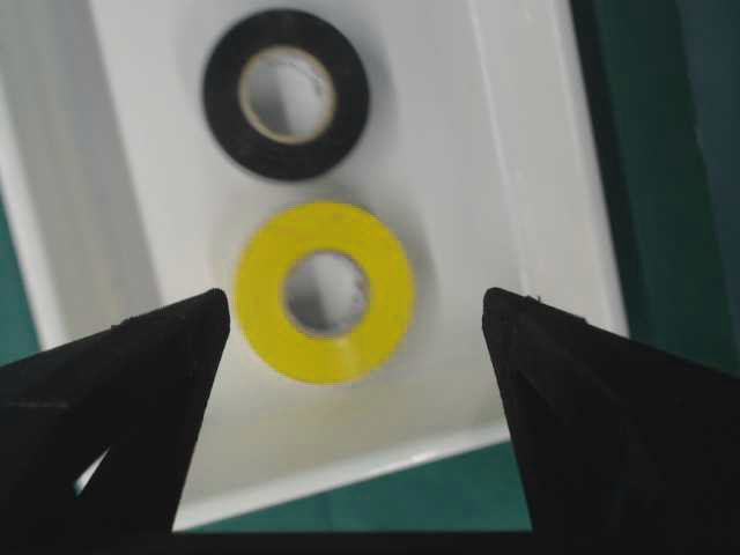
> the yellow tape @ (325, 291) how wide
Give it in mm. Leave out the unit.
72
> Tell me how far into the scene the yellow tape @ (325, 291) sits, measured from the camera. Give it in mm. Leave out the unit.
318
